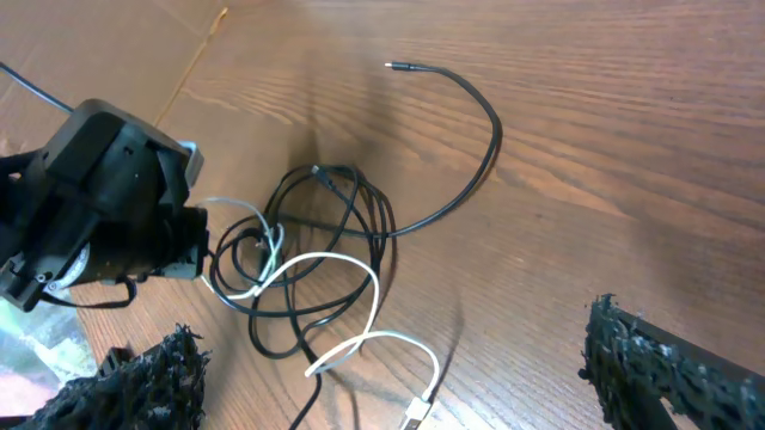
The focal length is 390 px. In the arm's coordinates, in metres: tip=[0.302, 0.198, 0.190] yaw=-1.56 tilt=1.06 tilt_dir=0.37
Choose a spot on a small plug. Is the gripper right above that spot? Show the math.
Small plug: pixel (418, 407)
Where the gripper would land: (548, 403)
Error right in the image ≈ -0.091 m
Error up in the image ≈ 0.000 m
Image right, in the arm's axes = (cos(yaw), sin(yaw)) = (cos(-1.56), sin(-1.56)) = (0.011, -1.000)
Image up, in the arm's axes = (-sin(yaw), cos(yaw)) = (1.000, 0.011)
Move = error right × image right + error up × image up = -0.091 × (0.011, -1.000) + 0.000 × (1.000, 0.011) = (-0.001, 0.091) m
Goal = tip + move = (0.302, 0.198) + (-0.001, 0.091) = (0.301, 0.289) m
Length of the move = √((-0.001)² + 0.091²) = 0.091 m
Lined up (within 0.02 m)? 0.091 ≥ 0.02, so no
